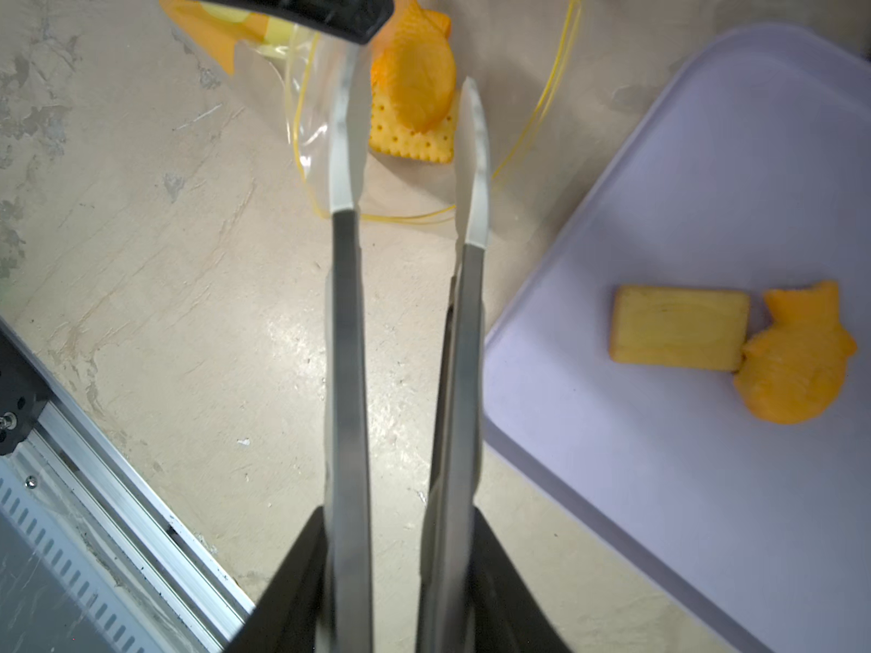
offset fingertips→the rectangular cookie at x=679, y=327, gripper frame, all three axes
No need to be exact.

Right: 14 centimetres, up: 1 centimetre, forward: 10 centimetres.

if the hand moves 17 centimetres straight ahead, does it still fall short of the orange fish cookie at x=791, y=361

Nope.

Does aligning the hand with the orange fish cookie at x=791, y=361 involve moving right?

Yep.

Tell the distance of the fingers tips to the square cracker. No need to be exact.

16 centimetres.

left or right to line up w/ the lilac tray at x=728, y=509?

Right.

how far is the lilac tray in front of gripper along the direction its pointing
No need to be exact.

7 centimetres.

